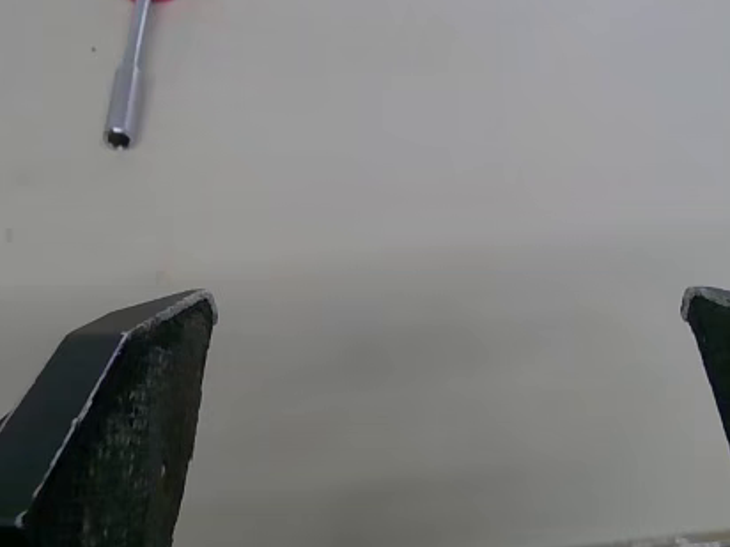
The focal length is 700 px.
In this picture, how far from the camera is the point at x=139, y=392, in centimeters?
approximately 7.5 cm
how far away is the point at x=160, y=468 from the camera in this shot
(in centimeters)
approximately 7.8 cm
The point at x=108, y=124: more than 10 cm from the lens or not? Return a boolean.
true
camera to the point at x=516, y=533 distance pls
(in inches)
approximately 5.4 in
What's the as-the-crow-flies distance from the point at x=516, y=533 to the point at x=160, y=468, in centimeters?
approximately 8.4 cm
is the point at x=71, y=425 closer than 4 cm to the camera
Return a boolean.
false
